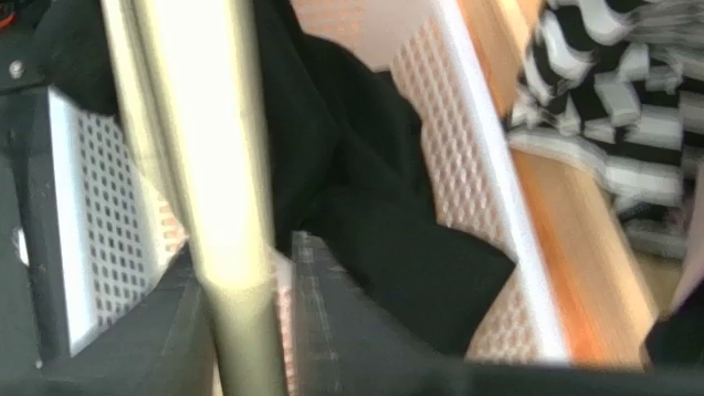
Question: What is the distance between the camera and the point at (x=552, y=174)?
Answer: I'd estimate 531mm.

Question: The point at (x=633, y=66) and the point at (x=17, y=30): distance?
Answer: I get 447mm.

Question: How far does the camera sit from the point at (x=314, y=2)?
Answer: It's about 491mm away.

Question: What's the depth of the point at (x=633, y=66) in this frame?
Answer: Around 495mm.

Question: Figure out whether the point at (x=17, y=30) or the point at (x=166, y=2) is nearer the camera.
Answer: It's the point at (x=166, y=2).

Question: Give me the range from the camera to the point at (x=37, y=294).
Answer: It's 478mm away.

